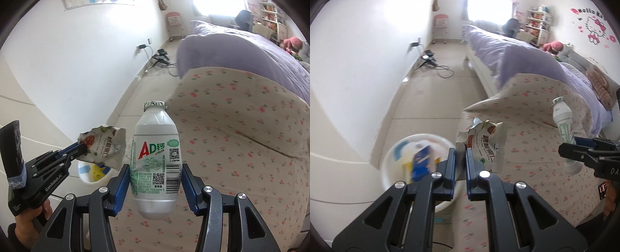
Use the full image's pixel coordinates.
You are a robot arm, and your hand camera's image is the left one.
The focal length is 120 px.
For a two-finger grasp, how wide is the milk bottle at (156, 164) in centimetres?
Around 4.6 cm.
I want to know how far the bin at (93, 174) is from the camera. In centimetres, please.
Around 35.7 cm.
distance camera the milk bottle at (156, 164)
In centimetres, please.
Around 9.7 cm.
